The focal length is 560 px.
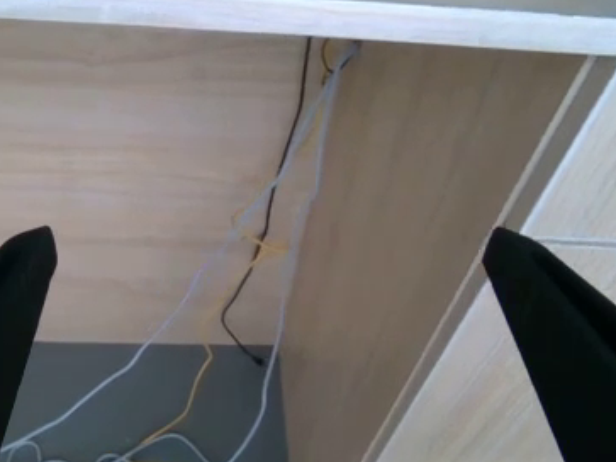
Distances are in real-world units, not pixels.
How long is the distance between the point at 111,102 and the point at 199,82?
140 mm

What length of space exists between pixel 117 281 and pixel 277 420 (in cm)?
44.0

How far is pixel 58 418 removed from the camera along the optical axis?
109.1 cm

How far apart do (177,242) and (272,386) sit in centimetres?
39.2

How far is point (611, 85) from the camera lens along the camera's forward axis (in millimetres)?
317

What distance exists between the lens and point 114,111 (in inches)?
33.83

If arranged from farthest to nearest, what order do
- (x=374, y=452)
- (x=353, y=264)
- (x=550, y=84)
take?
1. (x=353, y=264)
2. (x=374, y=452)
3. (x=550, y=84)

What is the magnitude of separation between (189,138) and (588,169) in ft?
2.187

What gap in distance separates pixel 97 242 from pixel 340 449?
58.0 cm

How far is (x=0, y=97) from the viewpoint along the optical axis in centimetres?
81.8

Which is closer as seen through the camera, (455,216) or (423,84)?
(455,216)

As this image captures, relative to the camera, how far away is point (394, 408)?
596 millimetres

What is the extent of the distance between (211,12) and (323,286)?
68.0 cm

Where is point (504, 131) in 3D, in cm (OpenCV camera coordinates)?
(13.5, -6.8, 42.1)

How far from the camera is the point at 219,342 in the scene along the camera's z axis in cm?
126.8

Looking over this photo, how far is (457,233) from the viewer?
48.4 cm

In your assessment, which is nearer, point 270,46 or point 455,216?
point 455,216

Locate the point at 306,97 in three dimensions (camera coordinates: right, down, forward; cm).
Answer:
(-0.4, -19.8, 87.1)

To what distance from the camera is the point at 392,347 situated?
24.06 inches

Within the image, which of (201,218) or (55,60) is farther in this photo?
(201,218)

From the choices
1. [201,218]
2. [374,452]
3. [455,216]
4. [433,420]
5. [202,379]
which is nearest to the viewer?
[455,216]

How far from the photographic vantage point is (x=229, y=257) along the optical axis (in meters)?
1.093

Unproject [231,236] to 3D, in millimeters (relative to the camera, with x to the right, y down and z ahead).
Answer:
(-143, 13, 1057)
